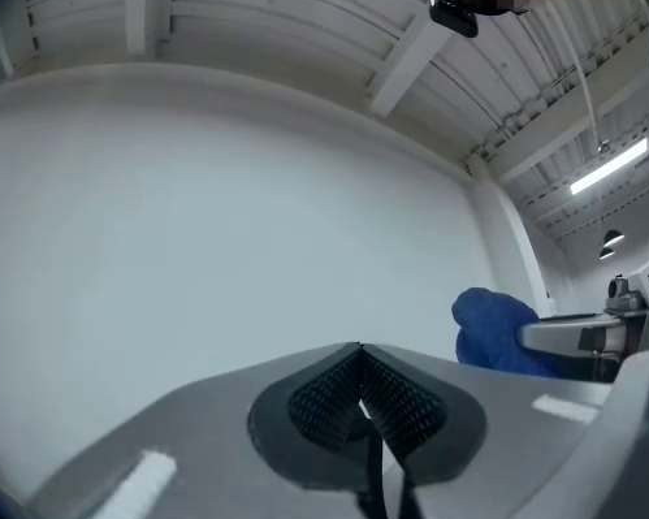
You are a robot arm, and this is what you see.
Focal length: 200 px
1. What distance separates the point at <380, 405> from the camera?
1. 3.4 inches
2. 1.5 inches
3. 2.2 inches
1.
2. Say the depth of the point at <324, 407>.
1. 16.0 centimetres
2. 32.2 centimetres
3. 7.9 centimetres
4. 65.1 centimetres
3.
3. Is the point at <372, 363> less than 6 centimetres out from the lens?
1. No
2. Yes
1.
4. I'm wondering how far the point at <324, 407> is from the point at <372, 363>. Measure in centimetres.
3.2 centimetres.
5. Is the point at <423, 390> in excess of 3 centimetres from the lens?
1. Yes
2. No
1.
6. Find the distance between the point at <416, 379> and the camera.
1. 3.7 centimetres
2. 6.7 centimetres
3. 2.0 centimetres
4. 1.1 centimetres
2.
